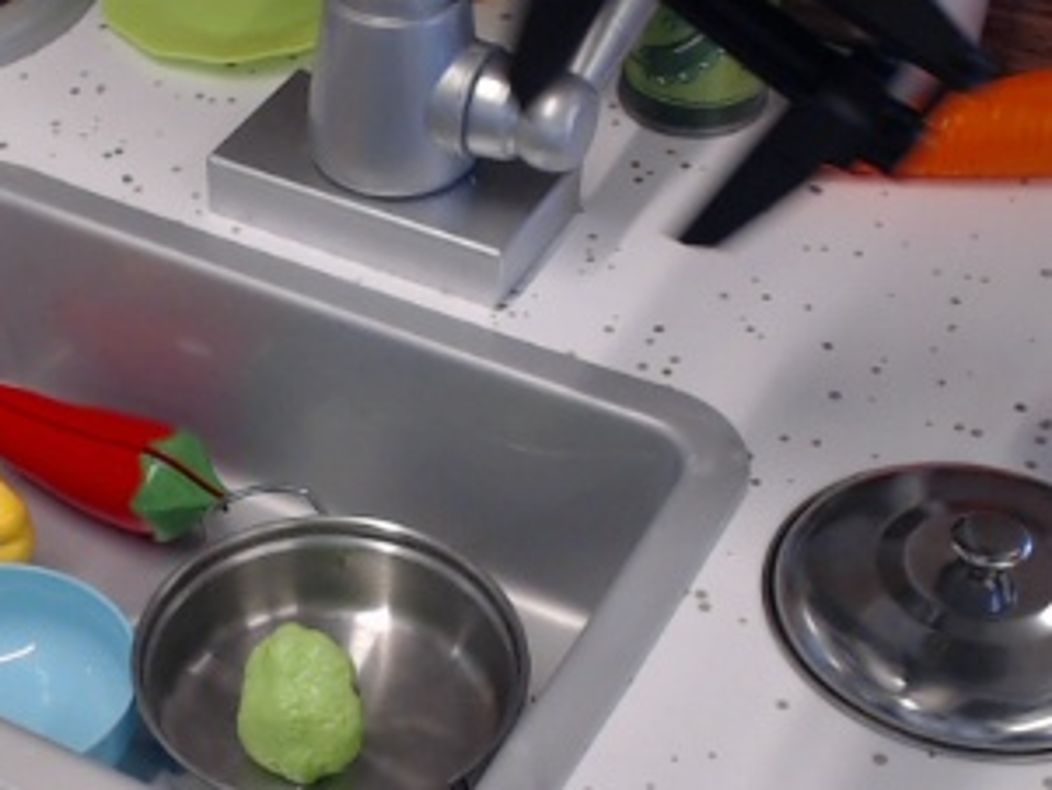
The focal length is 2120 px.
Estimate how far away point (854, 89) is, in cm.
42.6
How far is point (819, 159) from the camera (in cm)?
43.2
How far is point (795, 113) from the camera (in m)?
0.43
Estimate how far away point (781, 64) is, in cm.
43.4
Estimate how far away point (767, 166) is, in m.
0.44
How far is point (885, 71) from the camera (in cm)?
42.8
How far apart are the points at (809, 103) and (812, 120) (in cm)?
0.4
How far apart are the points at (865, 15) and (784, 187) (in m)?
0.04
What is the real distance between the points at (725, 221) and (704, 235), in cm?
0.7
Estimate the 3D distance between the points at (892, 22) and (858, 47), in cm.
2.4
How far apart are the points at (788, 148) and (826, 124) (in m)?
0.01
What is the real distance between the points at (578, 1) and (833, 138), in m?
0.06
